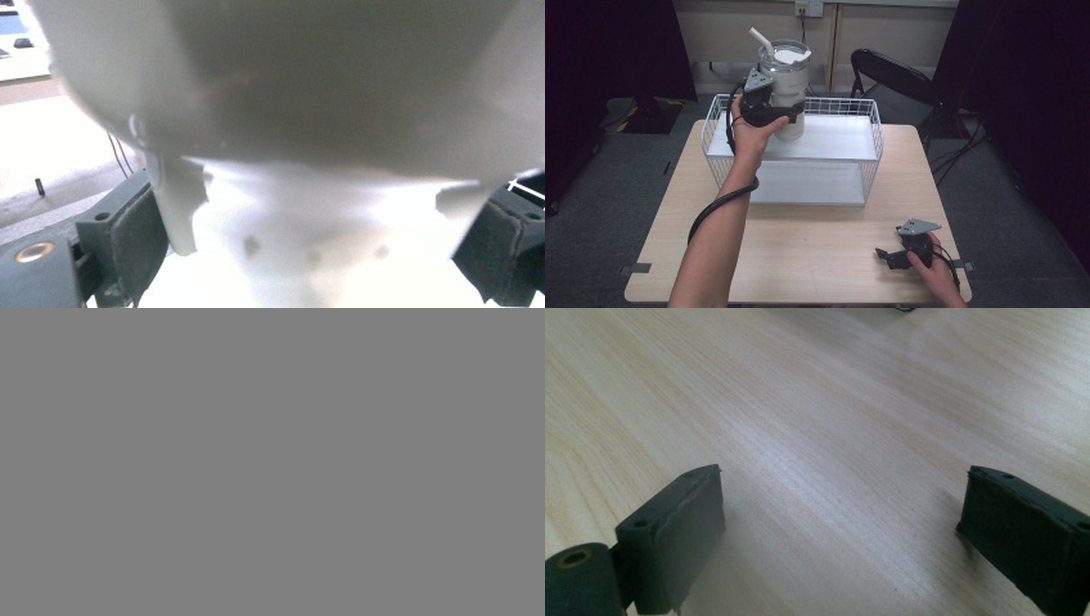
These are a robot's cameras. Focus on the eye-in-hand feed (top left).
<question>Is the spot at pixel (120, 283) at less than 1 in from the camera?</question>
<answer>no</answer>
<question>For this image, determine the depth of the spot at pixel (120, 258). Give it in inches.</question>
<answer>2.6 in</answer>
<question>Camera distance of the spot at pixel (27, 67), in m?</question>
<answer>1.126 m</answer>
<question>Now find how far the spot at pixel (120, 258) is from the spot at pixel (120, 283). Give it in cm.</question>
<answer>0.6 cm</answer>
